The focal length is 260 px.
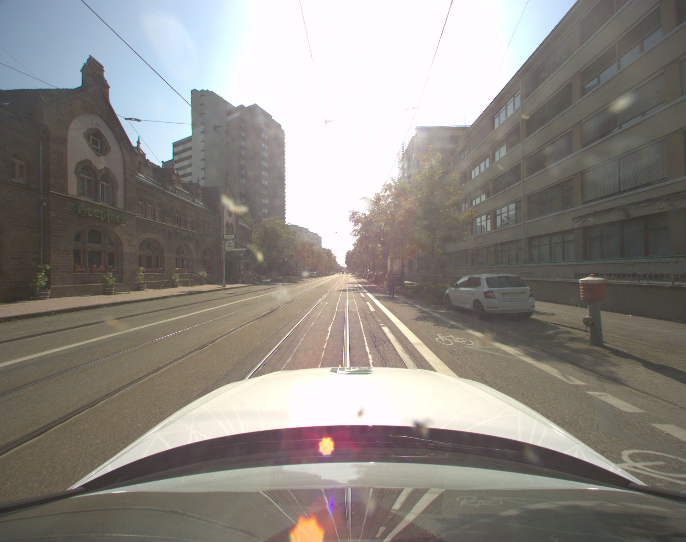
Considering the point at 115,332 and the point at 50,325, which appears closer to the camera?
the point at 115,332

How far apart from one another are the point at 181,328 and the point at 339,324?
4.49m

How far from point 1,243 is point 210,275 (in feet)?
55.7

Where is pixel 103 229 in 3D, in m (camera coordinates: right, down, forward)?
(-14.86, -2.41, 15.62)

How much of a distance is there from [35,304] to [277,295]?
35.6 ft

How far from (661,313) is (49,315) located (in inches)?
785

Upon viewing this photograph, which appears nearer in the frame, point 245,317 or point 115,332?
point 115,332

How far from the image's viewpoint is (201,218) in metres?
26.5

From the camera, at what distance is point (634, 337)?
18.4 ft

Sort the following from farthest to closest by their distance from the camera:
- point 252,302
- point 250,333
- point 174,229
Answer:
1. point 174,229
2. point 252,302
3. point 250,333

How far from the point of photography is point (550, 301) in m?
11.2

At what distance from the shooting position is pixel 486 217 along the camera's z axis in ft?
111

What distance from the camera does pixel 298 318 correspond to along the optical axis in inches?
332

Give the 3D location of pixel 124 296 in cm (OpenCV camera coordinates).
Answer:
(-1265, 151, 1452)

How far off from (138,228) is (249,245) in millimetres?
21278

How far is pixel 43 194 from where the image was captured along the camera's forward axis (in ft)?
41.8

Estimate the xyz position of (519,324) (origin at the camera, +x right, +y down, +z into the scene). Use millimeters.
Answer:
(4990, 1572, 7458)

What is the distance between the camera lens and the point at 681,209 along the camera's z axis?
45.3 feet

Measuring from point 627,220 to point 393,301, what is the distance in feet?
54.8

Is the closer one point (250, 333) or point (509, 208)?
point (250, 333)

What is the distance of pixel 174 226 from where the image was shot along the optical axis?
2241 cm

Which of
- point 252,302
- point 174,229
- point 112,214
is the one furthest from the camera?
point 174,229

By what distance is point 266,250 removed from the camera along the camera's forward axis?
4395 cm
